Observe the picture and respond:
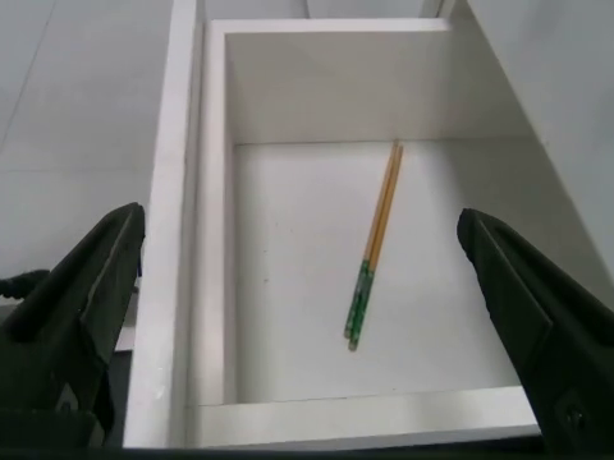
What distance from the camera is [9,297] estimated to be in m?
0.498

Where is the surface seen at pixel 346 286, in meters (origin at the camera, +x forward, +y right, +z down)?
(0.377, 0.034, 0.051)

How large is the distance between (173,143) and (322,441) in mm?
174

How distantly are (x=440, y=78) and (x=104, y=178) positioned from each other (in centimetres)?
74.4

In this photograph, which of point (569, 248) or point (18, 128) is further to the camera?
point (18, 128)

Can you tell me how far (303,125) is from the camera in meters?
0.437

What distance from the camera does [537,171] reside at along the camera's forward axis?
475mm

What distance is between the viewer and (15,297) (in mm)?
505

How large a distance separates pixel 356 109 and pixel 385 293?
0.188 m

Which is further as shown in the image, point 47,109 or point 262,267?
point 47,109

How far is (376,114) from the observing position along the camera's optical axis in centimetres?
43.8

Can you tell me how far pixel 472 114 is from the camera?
0.456 metres

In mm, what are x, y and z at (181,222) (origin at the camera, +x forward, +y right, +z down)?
(213, -66, -4)

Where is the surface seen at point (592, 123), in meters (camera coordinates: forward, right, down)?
(0.194, 0.126, -0.047)

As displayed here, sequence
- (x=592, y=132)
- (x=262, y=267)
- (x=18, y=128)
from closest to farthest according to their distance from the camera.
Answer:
(x=592, y=132) → (x=262, y=267) → (x=18, y=128)

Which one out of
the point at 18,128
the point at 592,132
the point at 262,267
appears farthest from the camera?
the point at 18,128

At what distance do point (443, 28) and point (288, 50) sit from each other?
13.5 centimetres

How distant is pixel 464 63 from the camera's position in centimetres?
39.9

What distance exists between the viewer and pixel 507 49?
254 millimetres

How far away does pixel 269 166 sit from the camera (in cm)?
43.7

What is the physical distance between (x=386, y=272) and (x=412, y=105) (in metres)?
0.177

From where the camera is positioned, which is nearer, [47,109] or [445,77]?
[445,77]
